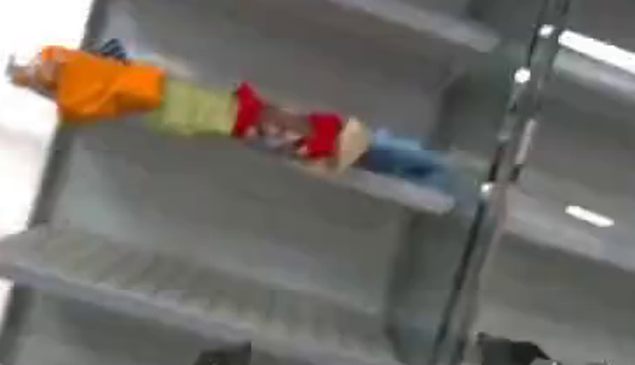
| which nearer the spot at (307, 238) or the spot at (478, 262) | the spot at (478, 262) |
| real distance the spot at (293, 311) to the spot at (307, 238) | 0.24 meters |
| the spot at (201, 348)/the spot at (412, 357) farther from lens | the spot at (201, 348) |
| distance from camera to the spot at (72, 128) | 1.49 meters |
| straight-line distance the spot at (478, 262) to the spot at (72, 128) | 1.05 meters |
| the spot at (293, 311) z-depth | 1.31 meters |
